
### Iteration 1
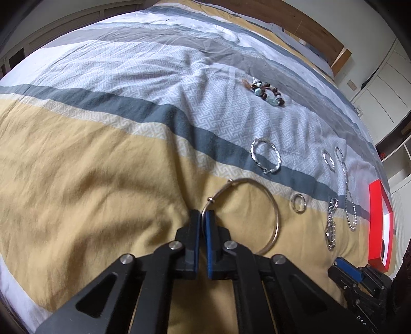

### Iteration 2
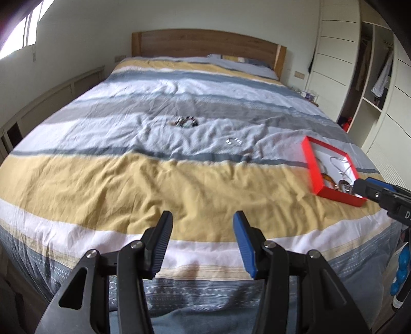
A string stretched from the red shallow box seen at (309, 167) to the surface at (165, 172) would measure 360 millimetres.
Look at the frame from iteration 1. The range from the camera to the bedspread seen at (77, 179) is 88 millimetres.
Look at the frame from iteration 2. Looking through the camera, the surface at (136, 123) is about 412 millimetres away.
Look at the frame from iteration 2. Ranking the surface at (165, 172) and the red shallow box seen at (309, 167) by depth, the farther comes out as the red shallow box seen at (309, 167).
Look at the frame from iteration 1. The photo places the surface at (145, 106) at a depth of 130 millimetres.
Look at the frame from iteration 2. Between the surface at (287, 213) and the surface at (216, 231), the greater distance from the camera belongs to the surface at (287, 213).
